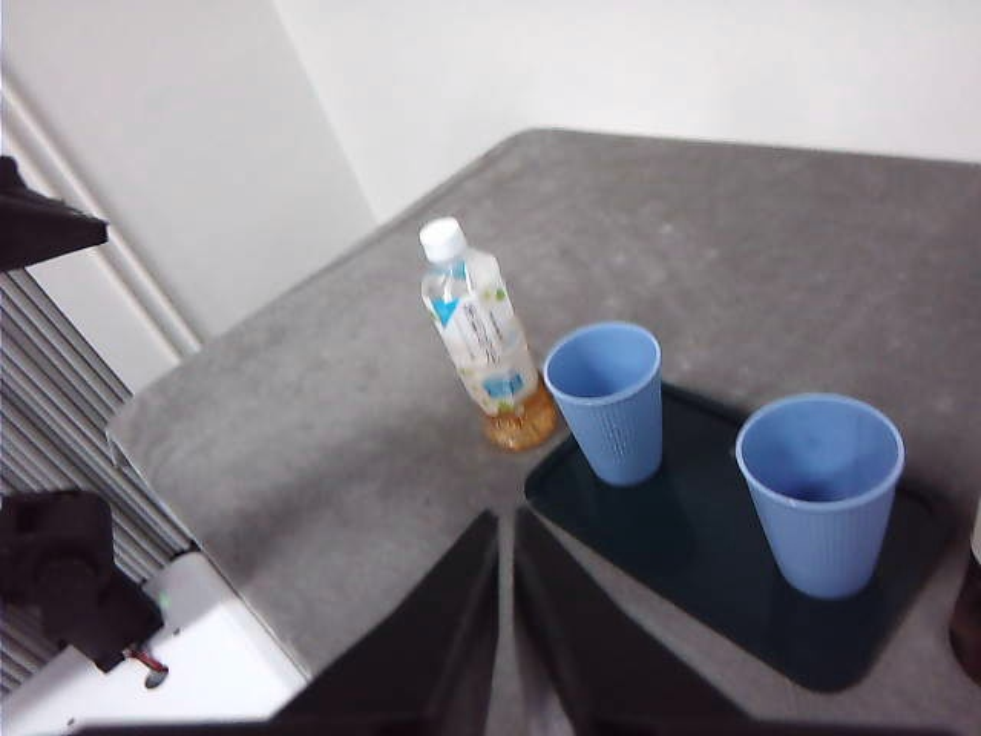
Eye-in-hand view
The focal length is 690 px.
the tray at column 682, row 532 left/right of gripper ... Right
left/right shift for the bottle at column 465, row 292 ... 27 millimetres to the left
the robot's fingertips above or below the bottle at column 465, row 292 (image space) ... Below
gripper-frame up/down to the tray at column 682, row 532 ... 212 millimetres down
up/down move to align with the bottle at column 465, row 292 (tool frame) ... 58 millimetres down
